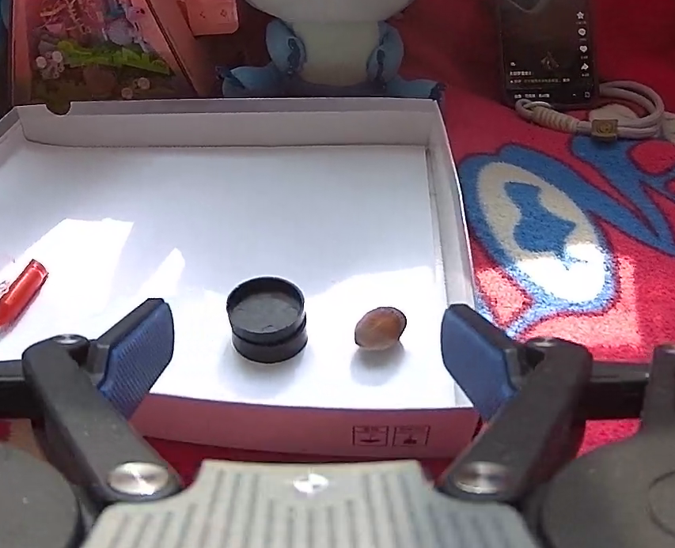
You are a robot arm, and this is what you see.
1. camera distance: point (328, 159) less than the black round tin? (Y/N)
N
2. Point to a shallow white box.
(225, 127)
3. Which one is closer to the lens, point (320, 424) or point (148, 37), in this image? Reply in plain English.
The closer one is point (320, 424).
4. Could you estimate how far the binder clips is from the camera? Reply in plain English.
I don't see the binder clips anywhere in the frame.
5. How far does point (424, 295) sit from point (133, 292)? Reply in plain English.
Estimated: 14.0 cm.
6. Find the phone. Give the pixel, then the depth in cm.
(546, 5), 40.2 cm
